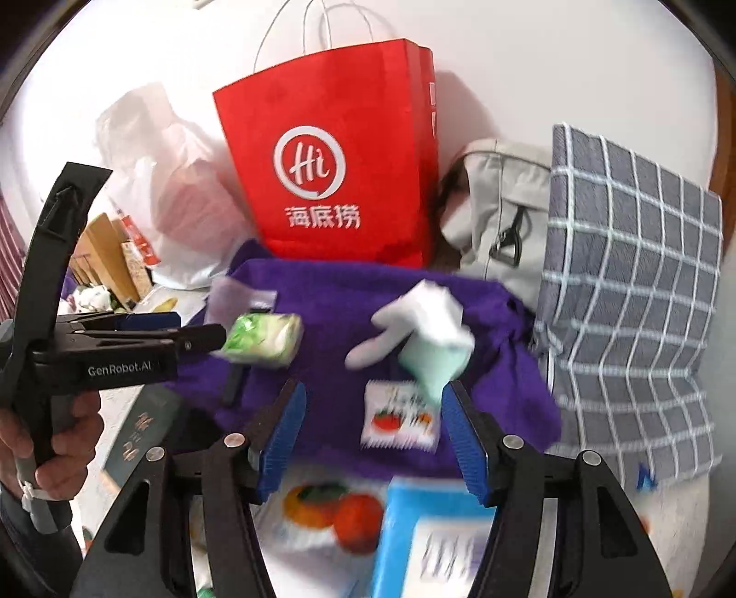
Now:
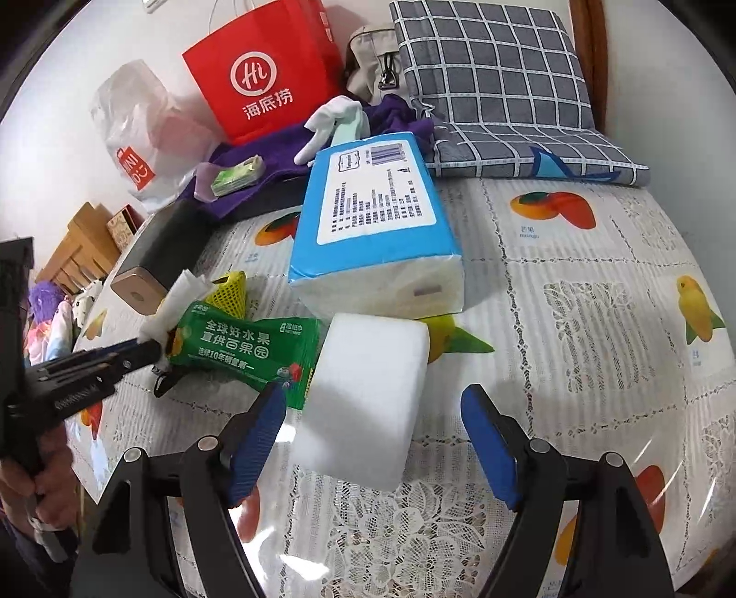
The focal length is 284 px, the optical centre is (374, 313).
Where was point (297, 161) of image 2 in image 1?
[350, 363]
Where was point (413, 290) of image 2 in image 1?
out of view
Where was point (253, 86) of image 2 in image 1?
[306, 183]
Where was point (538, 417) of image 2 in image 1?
out of view
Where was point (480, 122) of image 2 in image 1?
[600, 366]
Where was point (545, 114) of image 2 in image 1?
[664, 358]
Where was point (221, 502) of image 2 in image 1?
on the gripper
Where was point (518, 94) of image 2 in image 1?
[653, 333]
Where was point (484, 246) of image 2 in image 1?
out of view
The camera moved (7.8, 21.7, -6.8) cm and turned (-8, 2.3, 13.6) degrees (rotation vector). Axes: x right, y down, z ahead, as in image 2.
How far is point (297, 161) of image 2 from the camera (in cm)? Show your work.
In image 1: (350, 363)
Lens distortion: too large to triangulate
Estimated depth: about 32.8 cm
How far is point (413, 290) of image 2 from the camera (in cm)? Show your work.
In image 1: out of view, so can't triangulate
Estimated depth: about 15.0 cm
